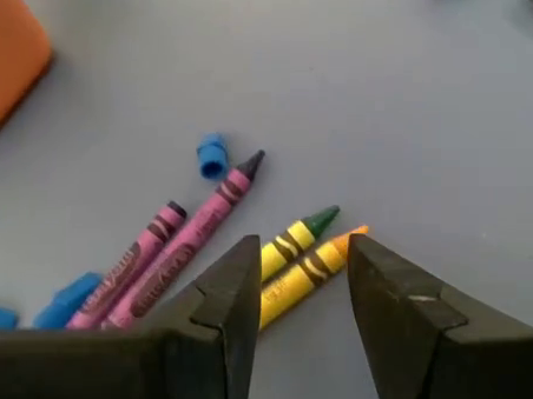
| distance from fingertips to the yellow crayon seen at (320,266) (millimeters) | 11 |
